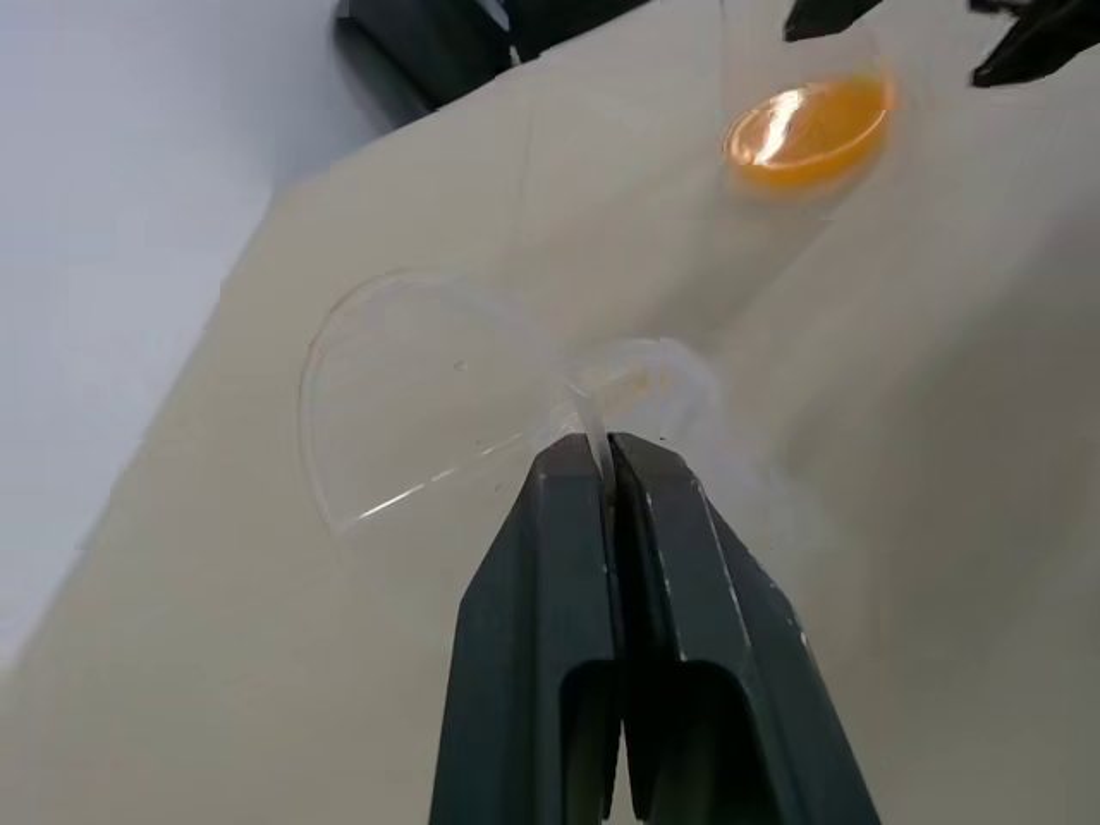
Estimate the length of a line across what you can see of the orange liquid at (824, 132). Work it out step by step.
Physical size ≈ 9.1 cm
Endpoints: (726, 157), (886, 117)
Apparent size = sqrt((886 - 726)^2 + (157 - 117)^2) = 165 px
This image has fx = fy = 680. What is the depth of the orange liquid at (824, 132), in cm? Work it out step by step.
Depth = focal length * physical size / apparent size = 680 * 9.1 / 165 = 37.5 cm
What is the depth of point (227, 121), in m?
0.811
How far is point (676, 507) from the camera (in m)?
0.072
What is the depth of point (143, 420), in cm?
61.9
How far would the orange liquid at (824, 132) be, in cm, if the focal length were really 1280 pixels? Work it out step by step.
Depth = focal length * physical size / apparent size = 1280 * 9.1 / 165 = 70.6 cm
